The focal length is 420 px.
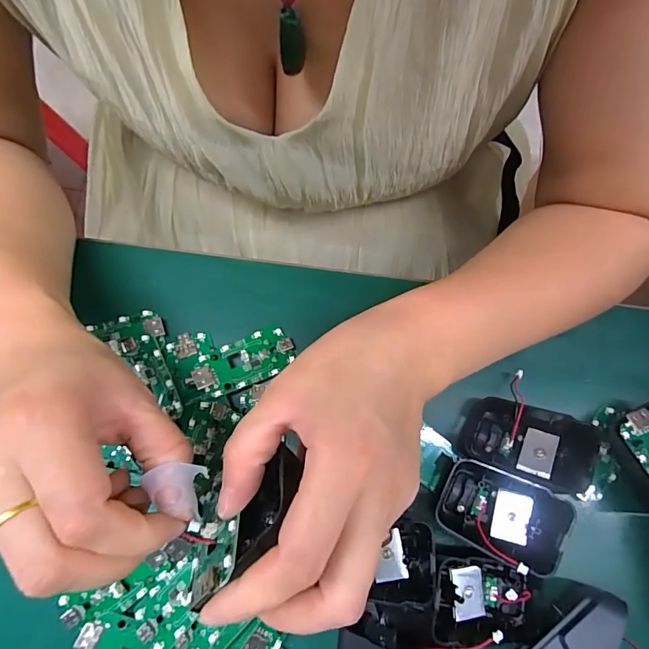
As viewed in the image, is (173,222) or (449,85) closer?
(449,85)

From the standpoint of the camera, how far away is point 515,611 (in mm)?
220

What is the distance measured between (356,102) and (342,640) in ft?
0.87

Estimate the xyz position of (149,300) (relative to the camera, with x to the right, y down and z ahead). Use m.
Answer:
(-0.116, -0.012, 0.296)

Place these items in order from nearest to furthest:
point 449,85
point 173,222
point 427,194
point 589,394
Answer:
point 449,85, point 589,394, point 427,194, point 173,222

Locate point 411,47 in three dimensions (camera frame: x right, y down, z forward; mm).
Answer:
(38, -113, 187)

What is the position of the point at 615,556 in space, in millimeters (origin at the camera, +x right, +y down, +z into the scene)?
(189, 151, 236)

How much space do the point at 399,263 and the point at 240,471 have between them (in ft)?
0.77

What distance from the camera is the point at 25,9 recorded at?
22.6cm

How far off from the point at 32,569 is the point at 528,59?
276 millimetres

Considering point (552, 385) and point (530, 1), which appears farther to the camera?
point (552, 385)

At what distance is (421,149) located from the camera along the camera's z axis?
23.6cm

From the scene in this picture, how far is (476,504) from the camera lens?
9.05 inches

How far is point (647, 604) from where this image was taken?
0.22 m

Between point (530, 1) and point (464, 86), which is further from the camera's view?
point (464, 86)

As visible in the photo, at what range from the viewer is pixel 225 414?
10.01 inches

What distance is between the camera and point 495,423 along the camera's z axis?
252 millimetres

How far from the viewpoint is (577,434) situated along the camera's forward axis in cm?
22.2

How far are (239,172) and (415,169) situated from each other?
0.327 ft

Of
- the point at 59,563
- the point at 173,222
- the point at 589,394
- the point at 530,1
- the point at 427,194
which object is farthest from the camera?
the point at 173,222

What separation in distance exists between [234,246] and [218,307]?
82mm

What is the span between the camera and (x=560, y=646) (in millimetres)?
189

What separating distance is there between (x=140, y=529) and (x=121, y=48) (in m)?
0.21
